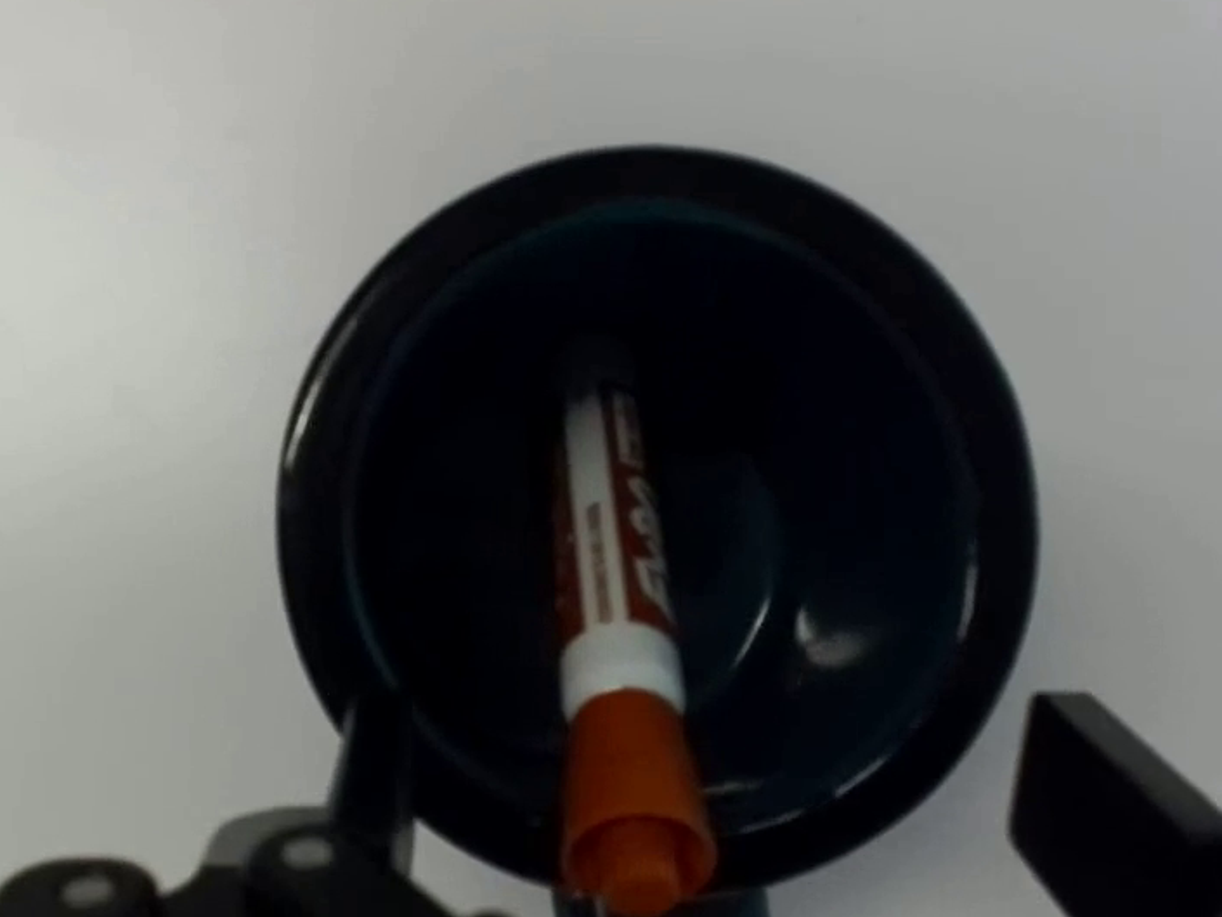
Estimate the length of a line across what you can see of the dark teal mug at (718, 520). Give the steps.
Physical size ≈ 10.2 cm
Edge pixels: (278, 495), (1036, 539)
Size in the image = √((1036 − 278)² + (539 − 495)²) = 759 px
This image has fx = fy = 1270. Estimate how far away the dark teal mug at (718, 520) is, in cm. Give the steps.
Distance = focal length × physical size ÷ size in the image = 1270 × 10.2 ÷ 759 = 17.1 cm
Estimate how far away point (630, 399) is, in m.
0.219
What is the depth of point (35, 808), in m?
0.251
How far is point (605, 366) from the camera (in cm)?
22.3
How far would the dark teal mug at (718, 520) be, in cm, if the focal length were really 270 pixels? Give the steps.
Distance = focal length × physical size ÷ size in the image = 270 × 10.2 ÷ 759 = 3.6 cm
